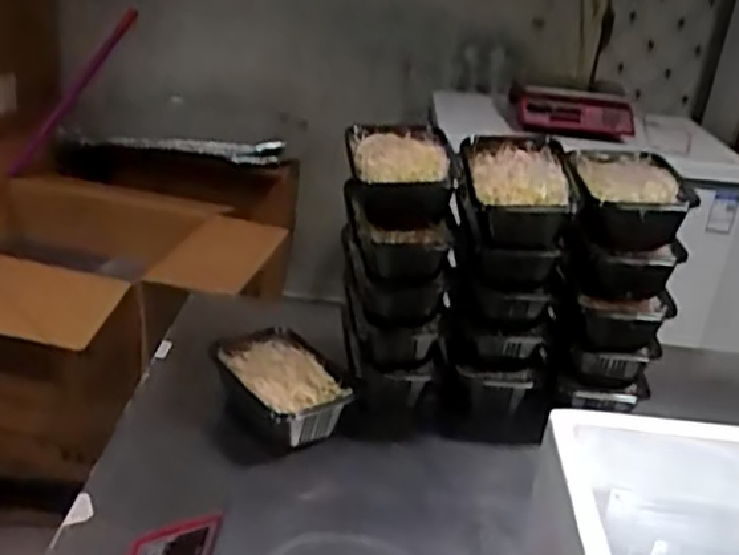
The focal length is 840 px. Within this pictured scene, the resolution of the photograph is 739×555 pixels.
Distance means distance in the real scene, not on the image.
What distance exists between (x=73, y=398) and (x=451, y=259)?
3.588 ft

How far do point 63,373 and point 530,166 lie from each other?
3.939 feet

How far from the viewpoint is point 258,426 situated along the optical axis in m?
0.99

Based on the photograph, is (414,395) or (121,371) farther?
(121,371)

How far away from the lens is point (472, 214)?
95.6 centimetres

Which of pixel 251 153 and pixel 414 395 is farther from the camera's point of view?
pixel 251 153

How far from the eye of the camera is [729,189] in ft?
7.49

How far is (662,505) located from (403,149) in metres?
0.50

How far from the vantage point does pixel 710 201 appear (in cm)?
233.2

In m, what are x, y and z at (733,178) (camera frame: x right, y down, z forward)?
(0.994, -0.270, 2.286)

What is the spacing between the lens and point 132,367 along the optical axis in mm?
1690

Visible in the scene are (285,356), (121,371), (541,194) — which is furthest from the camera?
(121,371)

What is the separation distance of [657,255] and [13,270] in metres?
1.26

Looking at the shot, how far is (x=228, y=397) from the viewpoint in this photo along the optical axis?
1.02m

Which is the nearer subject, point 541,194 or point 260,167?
point 541,194

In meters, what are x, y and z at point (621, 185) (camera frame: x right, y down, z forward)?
(0.294, -0.108, 0.976)

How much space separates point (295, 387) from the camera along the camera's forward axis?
0.99 m

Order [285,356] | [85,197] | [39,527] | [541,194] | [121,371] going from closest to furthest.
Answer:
[541,194], [285,356], [121,371], [39,527], [85,197]

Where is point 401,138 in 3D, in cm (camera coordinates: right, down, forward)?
(4.0, -17.4, 104.9)

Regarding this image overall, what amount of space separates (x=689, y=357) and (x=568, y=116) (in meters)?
1.26

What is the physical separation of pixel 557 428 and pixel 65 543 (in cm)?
47.5

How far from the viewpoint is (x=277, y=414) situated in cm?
92.8

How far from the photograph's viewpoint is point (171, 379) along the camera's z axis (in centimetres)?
108.4
